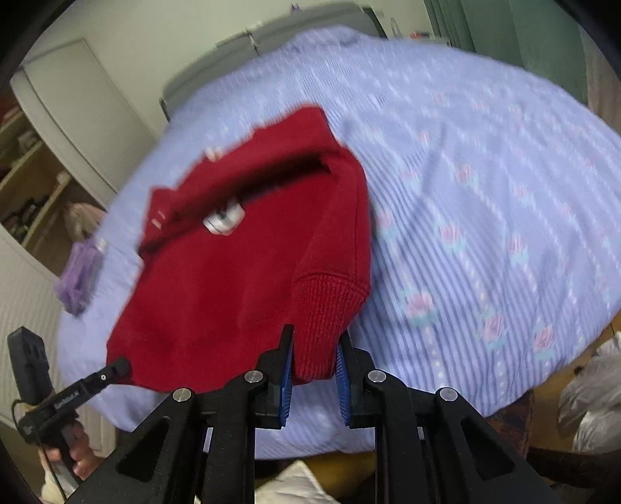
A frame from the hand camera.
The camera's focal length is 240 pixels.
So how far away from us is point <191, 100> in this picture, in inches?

48.4 inches.

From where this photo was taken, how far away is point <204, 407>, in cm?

Maybe 6.4 centimeters.

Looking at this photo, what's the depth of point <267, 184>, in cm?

That's 27.0 centimeters.

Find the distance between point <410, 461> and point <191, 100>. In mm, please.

Estimated: 1923 millimeters.

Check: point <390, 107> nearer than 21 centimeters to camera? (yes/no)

No

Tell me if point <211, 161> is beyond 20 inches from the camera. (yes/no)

No

